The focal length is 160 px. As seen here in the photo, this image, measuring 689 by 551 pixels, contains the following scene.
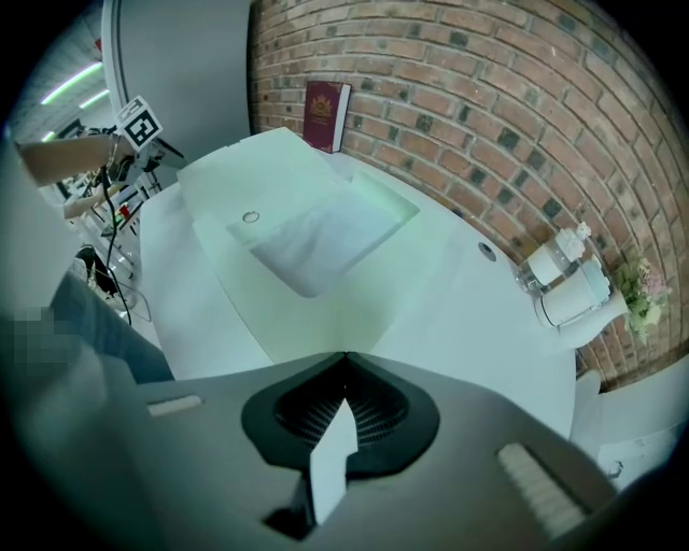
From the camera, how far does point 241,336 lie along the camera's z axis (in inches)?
5.91

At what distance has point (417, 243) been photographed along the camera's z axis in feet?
0.606

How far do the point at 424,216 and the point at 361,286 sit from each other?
0.165 metres

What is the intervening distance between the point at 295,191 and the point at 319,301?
0.269m

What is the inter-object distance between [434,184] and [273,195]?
1.302ft

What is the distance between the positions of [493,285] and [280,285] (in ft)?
1.195

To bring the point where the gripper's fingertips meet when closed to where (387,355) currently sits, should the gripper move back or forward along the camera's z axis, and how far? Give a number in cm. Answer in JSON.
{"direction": "forward", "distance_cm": 6.0}

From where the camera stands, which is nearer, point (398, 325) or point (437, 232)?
point (398, 325)

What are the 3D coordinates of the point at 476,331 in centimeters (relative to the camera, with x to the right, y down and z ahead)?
(19.1, 8.9, 19.6)

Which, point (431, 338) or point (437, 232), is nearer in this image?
point (431, 338)

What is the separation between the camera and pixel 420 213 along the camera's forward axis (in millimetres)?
226

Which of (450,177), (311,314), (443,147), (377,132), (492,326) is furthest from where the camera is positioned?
(377,132)

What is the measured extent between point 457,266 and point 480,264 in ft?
0.261

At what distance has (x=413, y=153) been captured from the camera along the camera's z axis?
355 mm

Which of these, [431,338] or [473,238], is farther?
[473,238]

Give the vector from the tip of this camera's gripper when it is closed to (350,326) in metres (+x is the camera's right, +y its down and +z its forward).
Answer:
(0.009, -0.012, 0.012)

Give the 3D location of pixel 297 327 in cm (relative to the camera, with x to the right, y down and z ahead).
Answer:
(-3.6, 4.0, 11.1)

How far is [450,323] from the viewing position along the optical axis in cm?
19.9

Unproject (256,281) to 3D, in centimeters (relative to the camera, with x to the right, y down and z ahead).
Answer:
(-7.6, 0.8, 12.6)

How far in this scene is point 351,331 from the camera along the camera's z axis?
0.117 metres

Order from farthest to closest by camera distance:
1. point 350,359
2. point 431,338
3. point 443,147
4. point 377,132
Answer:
point 377,132
point 443,147
point 431,338
point 350,359

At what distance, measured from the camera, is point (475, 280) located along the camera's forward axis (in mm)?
252

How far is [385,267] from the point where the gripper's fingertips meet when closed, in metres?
0.087

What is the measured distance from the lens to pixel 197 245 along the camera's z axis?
0.198 meters

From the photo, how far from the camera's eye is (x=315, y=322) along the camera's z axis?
11.5cm

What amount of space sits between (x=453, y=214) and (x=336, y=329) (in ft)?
1.418

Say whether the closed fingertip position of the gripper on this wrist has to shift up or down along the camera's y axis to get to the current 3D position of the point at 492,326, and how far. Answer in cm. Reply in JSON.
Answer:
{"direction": "down", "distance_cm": 3.5}
